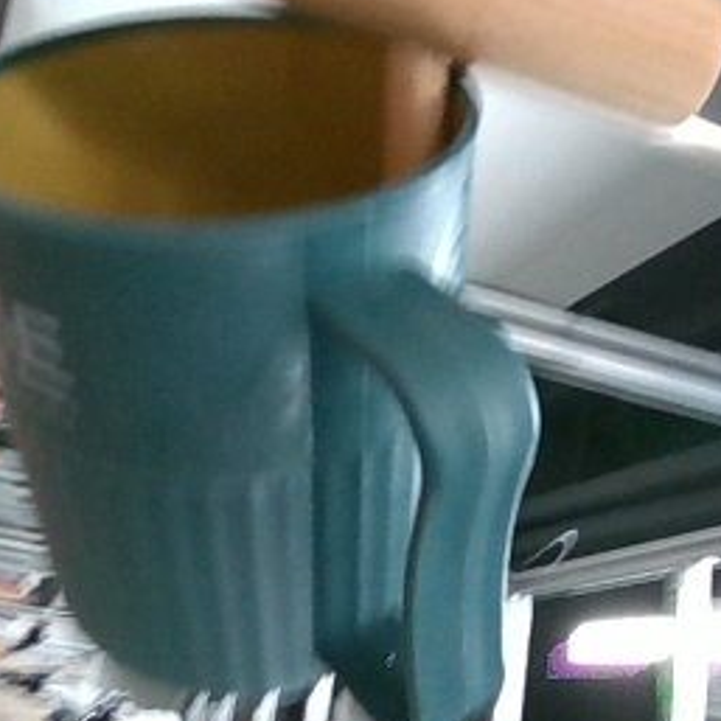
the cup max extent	12 centimeters.
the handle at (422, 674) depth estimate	16 centimeters.
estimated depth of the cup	16 centimeters.
